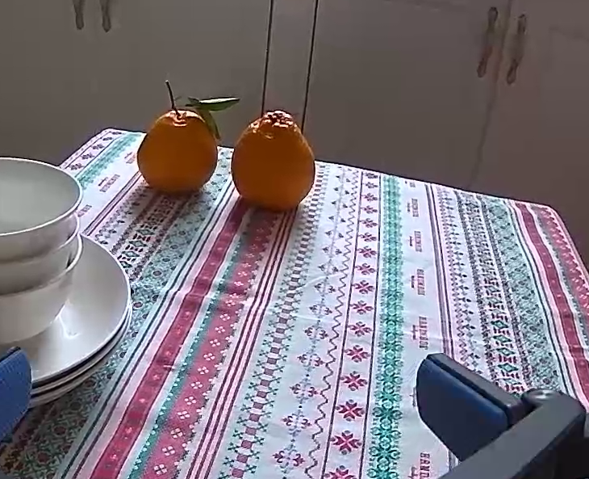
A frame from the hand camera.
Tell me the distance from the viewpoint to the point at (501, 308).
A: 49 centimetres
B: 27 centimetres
A
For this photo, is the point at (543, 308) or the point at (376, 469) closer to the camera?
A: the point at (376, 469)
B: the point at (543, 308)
A
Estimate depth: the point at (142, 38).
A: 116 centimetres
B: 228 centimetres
A
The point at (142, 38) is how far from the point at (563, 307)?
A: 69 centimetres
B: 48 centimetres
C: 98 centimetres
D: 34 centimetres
C
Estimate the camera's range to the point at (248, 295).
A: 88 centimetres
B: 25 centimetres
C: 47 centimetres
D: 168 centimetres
C
